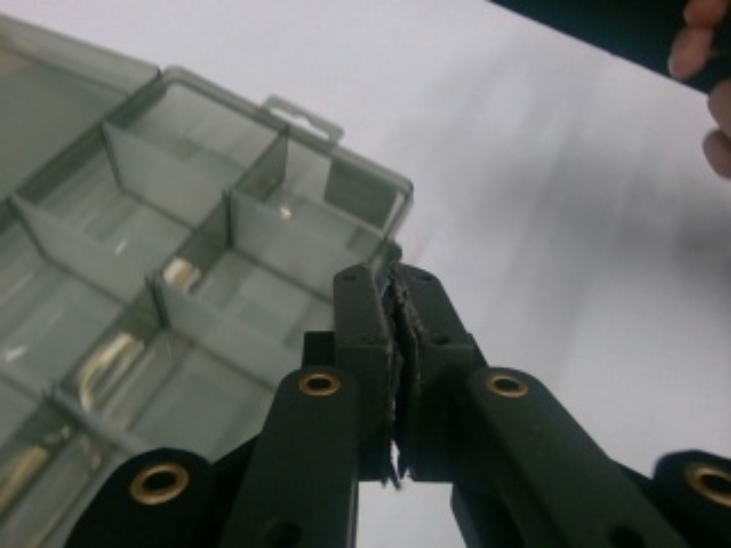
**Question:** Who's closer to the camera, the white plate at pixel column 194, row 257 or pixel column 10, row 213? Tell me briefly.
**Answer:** I can't see the white plate here.

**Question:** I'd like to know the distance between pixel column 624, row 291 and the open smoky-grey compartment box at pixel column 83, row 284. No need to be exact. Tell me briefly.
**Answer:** Close to 269 millimeters.

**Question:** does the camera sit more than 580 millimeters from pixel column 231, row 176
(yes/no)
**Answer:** no

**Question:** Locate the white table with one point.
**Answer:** column 560, row 229

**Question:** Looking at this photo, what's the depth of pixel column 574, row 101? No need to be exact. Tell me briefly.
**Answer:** I'd estimate 349 millimeters.

